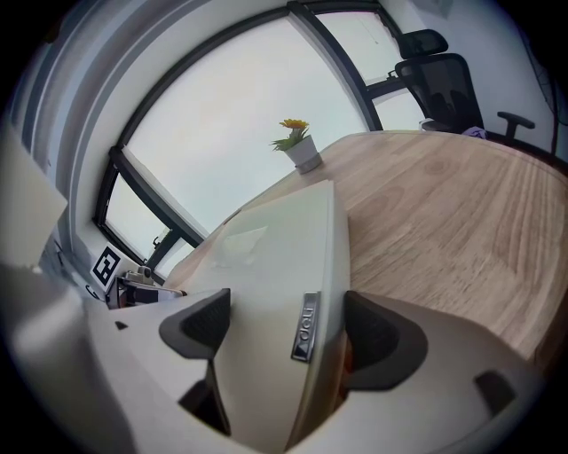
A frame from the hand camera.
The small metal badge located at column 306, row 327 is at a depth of 5.7 cm.
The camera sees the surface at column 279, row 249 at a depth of 10.7 cm.
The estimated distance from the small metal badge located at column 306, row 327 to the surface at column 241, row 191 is 100.6 cm.
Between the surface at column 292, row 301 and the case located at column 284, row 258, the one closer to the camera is the surface at column 292, row 301.
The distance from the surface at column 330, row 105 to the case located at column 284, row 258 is 111.5 cm.
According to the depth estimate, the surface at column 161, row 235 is 99.0 cm from the camera.
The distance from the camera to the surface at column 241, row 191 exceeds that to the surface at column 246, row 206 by 32.5 cm.
